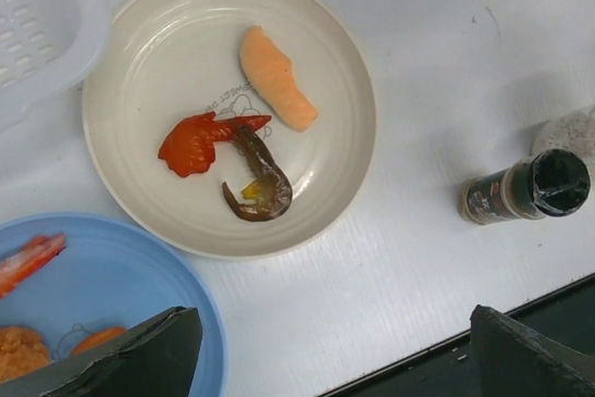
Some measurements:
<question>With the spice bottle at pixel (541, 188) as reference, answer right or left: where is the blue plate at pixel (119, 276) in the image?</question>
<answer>left</answer>
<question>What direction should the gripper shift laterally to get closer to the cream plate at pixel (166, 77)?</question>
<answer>left</answer>
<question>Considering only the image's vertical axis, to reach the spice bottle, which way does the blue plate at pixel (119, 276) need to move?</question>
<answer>up</answer>
